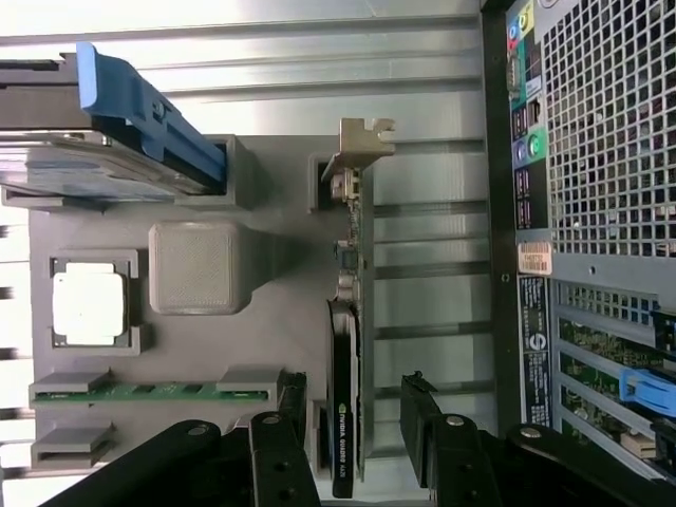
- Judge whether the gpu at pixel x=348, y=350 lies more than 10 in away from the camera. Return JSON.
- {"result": false}
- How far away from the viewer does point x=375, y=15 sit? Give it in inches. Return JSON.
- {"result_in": 10.4}
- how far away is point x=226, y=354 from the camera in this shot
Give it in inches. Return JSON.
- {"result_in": 10.5}
